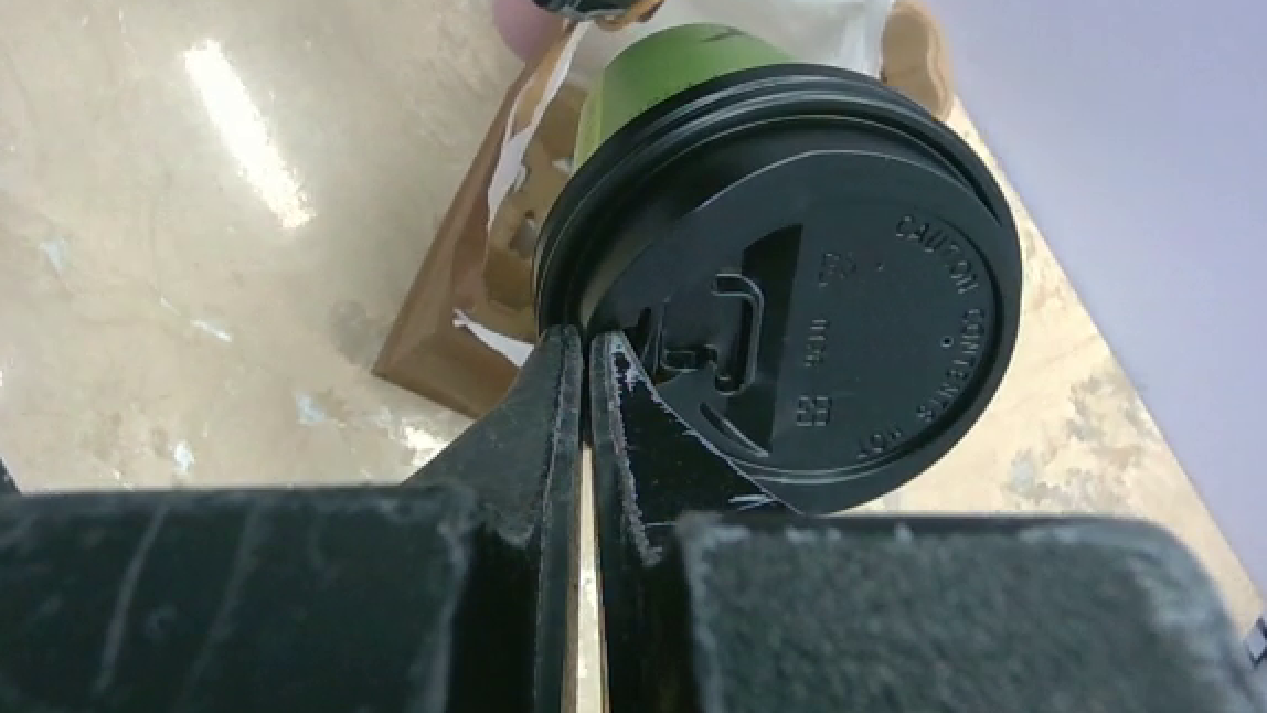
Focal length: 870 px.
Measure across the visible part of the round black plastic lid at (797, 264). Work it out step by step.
Physical size ≈ 8.2 cm
Endpoints: (616, 133), (988, 402)
Size in the image = √((988 − 616)² + (402 − 133)²) = 459 px
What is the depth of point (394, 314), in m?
0.525
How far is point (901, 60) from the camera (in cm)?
64.0
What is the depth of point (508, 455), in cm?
8.9
